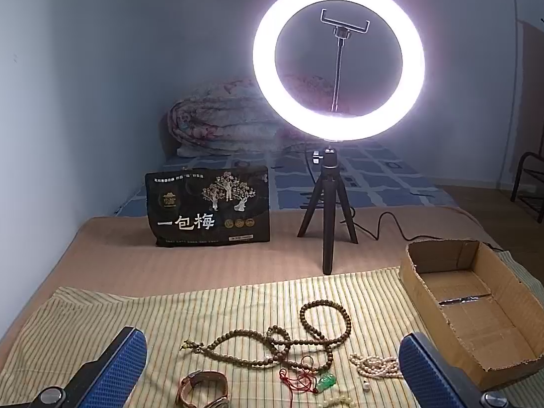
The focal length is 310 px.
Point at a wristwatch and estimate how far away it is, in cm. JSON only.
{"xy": [205, 396], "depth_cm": 31.4}
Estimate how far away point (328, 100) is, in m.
1.109
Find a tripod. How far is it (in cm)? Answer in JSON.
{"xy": [329, 190], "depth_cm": 50.1}
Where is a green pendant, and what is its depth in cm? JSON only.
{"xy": [321, 381], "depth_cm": 32.6}
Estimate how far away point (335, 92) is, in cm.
42.4
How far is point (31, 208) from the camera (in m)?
0.455
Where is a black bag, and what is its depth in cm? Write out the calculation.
Location: (211, 212)
Edge pixels: (146, 209), (268, 204)
Apparent size = sqrt((268 - 146)**2 + (209 - 204)**2) = 122 px
Physical size ~ 23.7 cm
Depth = focal length * physical size / apparent size = 310 * 23.7 / 122 = 60.2 cm
